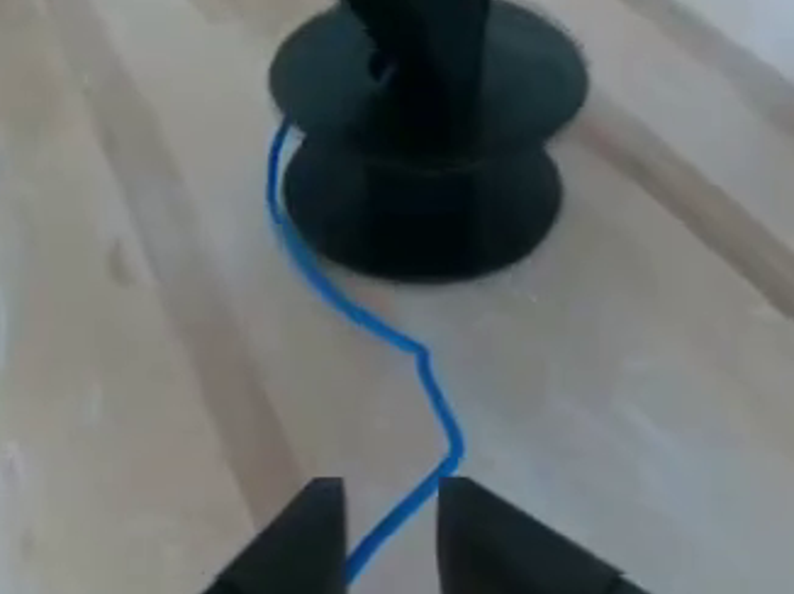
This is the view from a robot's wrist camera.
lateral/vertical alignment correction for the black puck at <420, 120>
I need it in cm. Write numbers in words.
one centimetre right, five centimetres up

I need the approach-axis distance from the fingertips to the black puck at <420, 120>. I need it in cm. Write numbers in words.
seven centimetres

